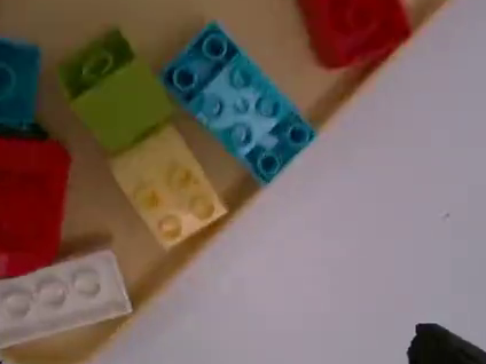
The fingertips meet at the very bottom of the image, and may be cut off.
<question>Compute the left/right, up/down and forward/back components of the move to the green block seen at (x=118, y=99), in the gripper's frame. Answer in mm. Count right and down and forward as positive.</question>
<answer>-32, -29, 95</answer>
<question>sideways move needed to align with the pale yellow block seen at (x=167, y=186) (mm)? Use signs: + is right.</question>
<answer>-15</answer>
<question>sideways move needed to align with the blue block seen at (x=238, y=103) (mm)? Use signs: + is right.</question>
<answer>14</answer>
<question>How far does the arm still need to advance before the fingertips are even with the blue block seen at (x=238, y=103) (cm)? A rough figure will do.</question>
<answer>10</answer>
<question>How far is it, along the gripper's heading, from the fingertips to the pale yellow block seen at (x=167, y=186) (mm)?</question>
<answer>97</answer>
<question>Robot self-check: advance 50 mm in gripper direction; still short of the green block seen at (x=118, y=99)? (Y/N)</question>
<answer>Y</answer>
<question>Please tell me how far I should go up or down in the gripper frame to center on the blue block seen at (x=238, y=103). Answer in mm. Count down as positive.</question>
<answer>-25</answer>
